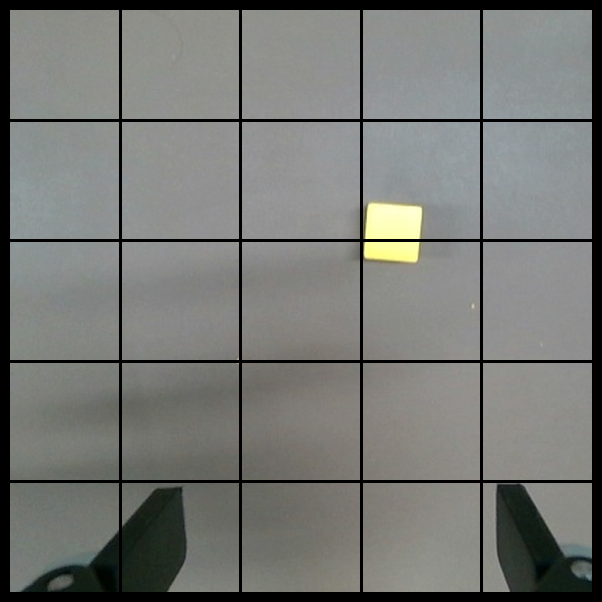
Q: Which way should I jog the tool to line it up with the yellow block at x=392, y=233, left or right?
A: Right.
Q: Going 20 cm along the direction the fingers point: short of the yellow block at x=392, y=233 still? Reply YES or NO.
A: YES.
